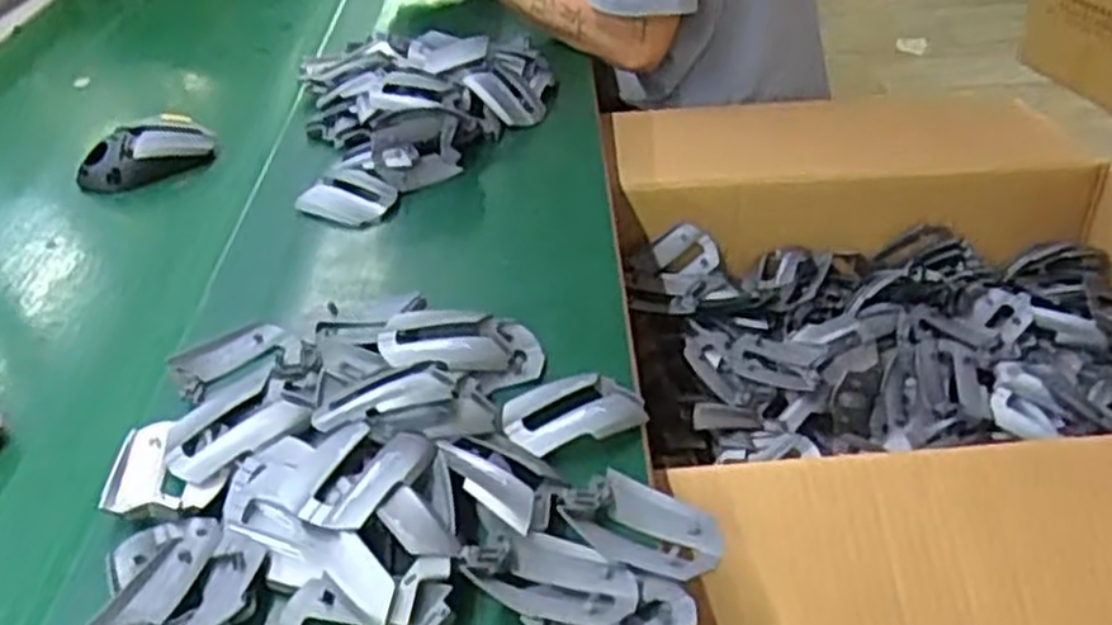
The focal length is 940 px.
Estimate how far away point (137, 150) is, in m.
0.830
